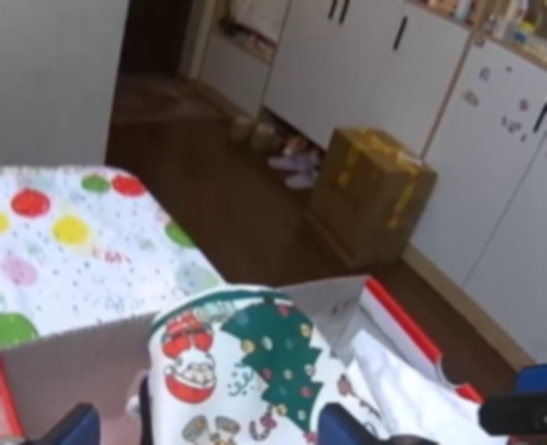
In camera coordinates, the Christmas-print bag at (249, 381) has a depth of 25.3 centimeters.
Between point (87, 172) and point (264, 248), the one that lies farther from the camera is point (264, 248).
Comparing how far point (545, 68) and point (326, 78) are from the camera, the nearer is point (545, 68).
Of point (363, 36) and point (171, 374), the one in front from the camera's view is point (171, 374).
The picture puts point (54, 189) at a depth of 57.1 centimeters.
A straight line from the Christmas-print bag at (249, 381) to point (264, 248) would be 172.9 centimeters long.
